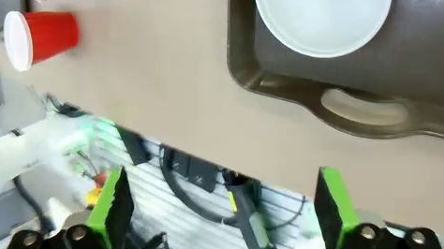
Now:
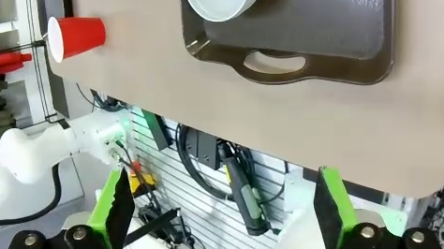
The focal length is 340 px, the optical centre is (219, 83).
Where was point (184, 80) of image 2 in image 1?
[209, 109]
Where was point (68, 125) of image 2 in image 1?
[21, 132]
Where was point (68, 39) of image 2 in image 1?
[37, 41]
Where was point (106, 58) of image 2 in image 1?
[83, 65]
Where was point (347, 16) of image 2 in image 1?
out of view
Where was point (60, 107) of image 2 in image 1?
out of view
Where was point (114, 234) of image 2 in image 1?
on the gripper
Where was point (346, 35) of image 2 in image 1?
out of view
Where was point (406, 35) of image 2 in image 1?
out of view
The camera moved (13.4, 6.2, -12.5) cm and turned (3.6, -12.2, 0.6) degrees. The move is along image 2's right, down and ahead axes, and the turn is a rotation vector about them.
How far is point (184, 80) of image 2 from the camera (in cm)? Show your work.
Same point in image 1: (209, 109)
Lens distortion: small
Without the rotation = (209, 109) rotated by (-3.6, 12.2, -0.6) degrees = (283, 131)
Parallax in x = 283 - 184 = 99 px
Pixels from centre = 283 - 219 = 64 px
Depth = (focal length × move right - pixels from centre × move ahead) / parallax = (340 × 13.4 - 64 × (-12.5)) / 99 = (4556 - (-800)) / 99 = 5356 / 99 = 54.1 cm
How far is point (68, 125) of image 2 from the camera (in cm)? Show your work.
Same point in image 1: (21, 132)
Lens distortion: too large to triangulate
Depth ≈ 99.6 cm
